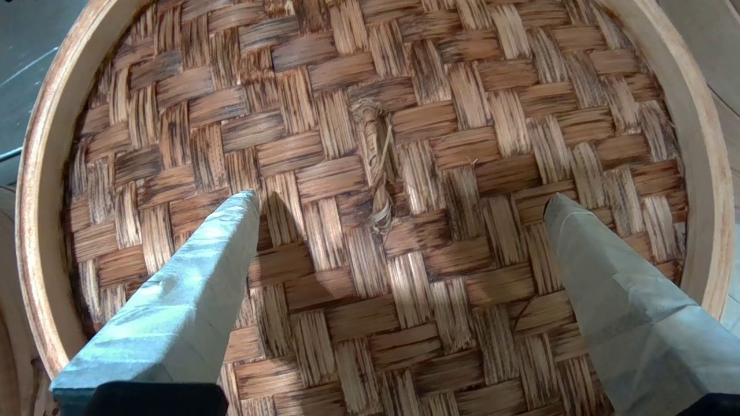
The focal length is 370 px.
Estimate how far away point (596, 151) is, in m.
0.142
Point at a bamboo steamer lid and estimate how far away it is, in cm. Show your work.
Pixel: (407, 116)
Opposite edges: (63, 208), (687, 208)
Apparent size = 687 - 63 = 624 px
Actual size ≈ 24.6 cm
Depth = focal length · actual size / apparent size = 370 · 24.6 / 624 = 14.6 cm
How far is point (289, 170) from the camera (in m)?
0.140
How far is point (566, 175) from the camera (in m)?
0.140
